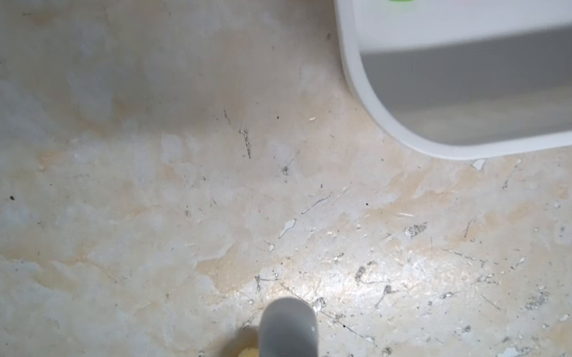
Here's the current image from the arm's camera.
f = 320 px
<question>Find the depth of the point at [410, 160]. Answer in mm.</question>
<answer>approx. 191 mm</answer>
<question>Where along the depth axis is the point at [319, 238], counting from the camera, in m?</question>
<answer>approx. 0.201 m</answer>
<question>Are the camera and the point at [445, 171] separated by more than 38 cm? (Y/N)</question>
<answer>N</answer>
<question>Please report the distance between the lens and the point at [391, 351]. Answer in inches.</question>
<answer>approx. 8.4 in</answer>
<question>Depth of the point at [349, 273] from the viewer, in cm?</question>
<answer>approx. 20.4 cm</answer>
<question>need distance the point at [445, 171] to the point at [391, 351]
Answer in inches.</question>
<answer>approx. 4.7 in</answer>
